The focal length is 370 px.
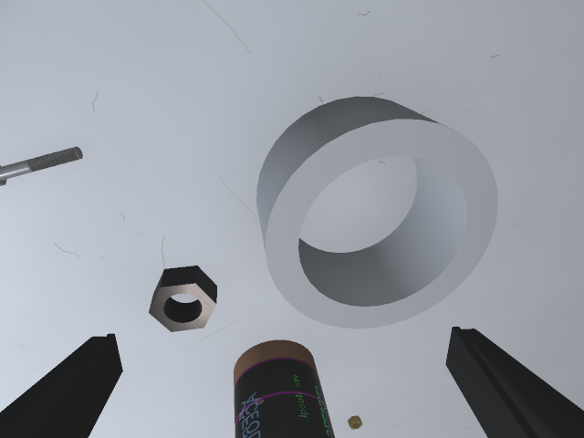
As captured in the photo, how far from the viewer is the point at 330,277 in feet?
0.64

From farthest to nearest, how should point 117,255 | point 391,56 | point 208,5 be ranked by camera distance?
point 117,255 → point 391,56 → point 208,5

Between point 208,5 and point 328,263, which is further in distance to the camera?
point 328,263

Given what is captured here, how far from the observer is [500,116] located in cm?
20.0

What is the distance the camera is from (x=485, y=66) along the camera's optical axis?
0.19m

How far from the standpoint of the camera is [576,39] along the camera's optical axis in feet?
0.61

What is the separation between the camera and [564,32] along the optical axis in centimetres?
18.4

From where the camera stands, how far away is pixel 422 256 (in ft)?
0.64

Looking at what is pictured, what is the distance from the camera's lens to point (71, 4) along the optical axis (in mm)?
146

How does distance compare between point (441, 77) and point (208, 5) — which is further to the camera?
point (441, 77)

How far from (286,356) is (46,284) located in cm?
14.7

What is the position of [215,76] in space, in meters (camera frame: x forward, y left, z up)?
(0.167, 0.035, 0.064)

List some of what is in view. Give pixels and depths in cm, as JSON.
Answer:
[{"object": "bolt", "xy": [26, 166], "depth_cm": 16.4}, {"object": "nut", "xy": [180, 310], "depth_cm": 21.6}]

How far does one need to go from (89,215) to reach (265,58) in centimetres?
11.7

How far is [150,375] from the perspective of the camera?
246 millimetres

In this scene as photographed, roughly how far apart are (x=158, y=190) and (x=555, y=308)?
0.29 metres

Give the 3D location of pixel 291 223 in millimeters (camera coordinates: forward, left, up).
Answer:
(154, 0, -2)

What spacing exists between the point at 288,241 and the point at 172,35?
0.329 ft
